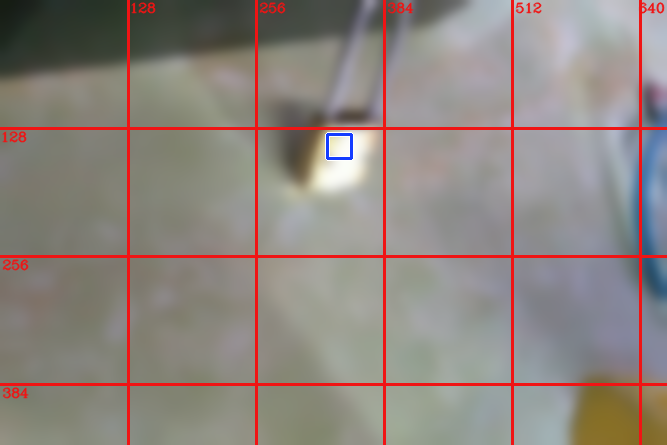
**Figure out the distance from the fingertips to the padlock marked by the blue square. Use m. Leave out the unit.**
0.139

